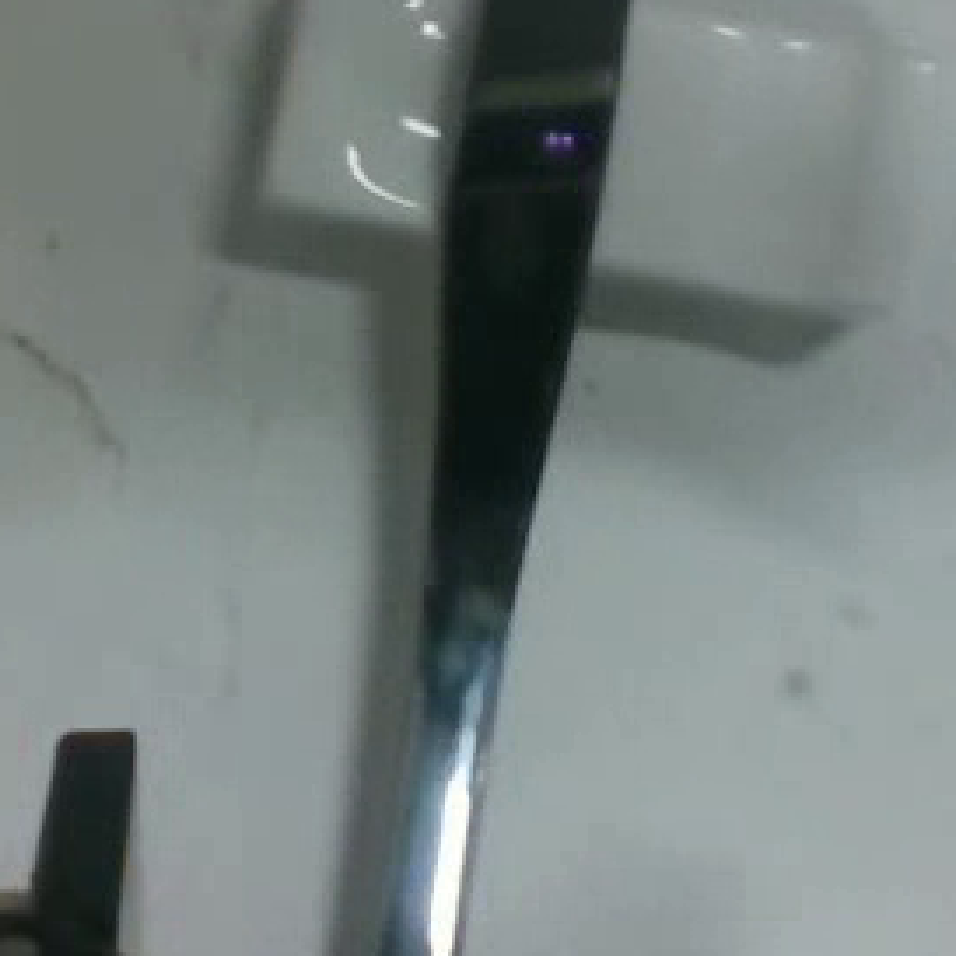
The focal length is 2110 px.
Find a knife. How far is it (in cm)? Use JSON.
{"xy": [502, 383], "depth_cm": 24.2}
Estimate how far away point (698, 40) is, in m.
0.238
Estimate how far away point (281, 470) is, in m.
0.250
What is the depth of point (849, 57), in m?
0.238
